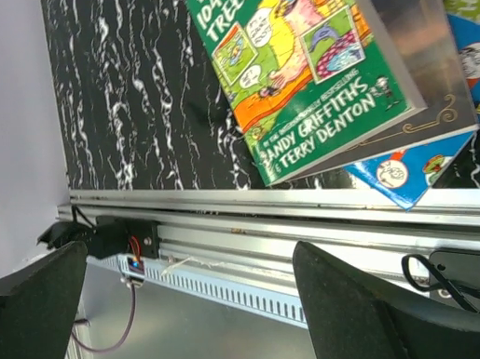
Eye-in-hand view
- To bring the green book at column 314, row 77 horizontally closer to the bright blue book at column 404, row 175, is moving it rightward in the image the wrong way? Answer in JSON.
- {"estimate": "no"}
- If a push sent the green book at column 314, row 77 sliding toward the bright blue book at column 404, row 175, which direction would it head from the camera's viewpoint, right or left? Answer in JSON.
- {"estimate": "right"}
- If a gradient fades the image to black at its top edge, which of the green book at column 314, row 77 or the bright blue book at column 404, row 175 would be dimmed more? Answer in JSON.
- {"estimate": "the green book"}
- A horizontal line sweeps down the photo from the top edge. Which of the green book at column 314, row 77 or the bright blue book at column 404, row 175 does it touch first? Answer in JSON.
- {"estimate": "the green book"}
